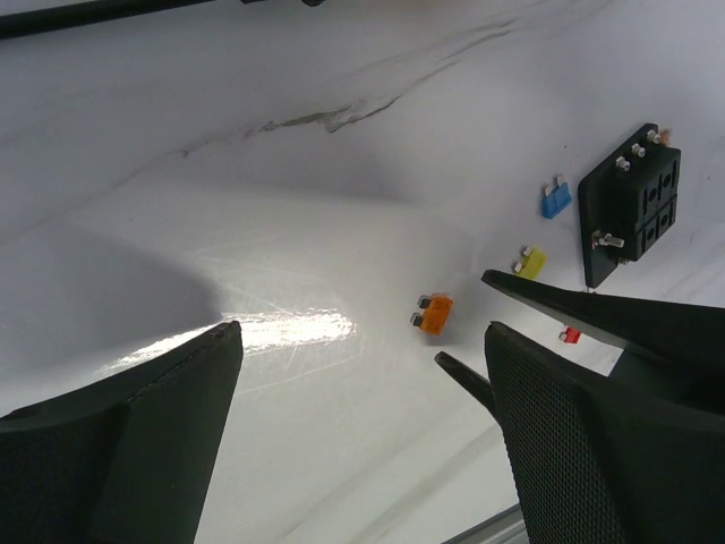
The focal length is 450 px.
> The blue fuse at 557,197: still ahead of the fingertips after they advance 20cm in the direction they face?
no
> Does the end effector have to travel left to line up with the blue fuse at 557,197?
no
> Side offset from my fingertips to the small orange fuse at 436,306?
right 4.2cm
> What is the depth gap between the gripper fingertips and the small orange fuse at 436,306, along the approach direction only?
around 4.4cm
